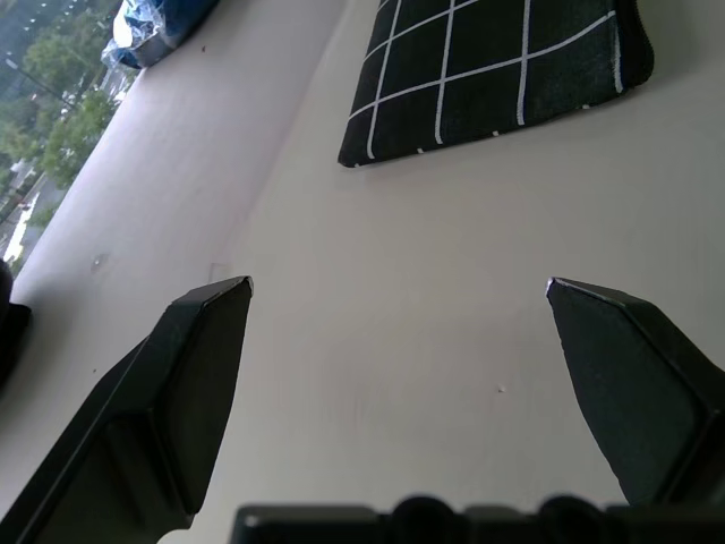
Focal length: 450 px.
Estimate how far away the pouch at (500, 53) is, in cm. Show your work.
Actual span ≈ 13.0 cm
Opposite edges: (357, 86), (639, 21)
Apparent span = √((639 - 357)² + (86 - 21)²) = 289 px
Distance = focal length × actual span / apparent span = 450 × 13.0 / 289 = 20.2 cm
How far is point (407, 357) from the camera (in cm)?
16.5
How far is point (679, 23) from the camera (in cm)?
15.6
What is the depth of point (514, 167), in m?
0.17
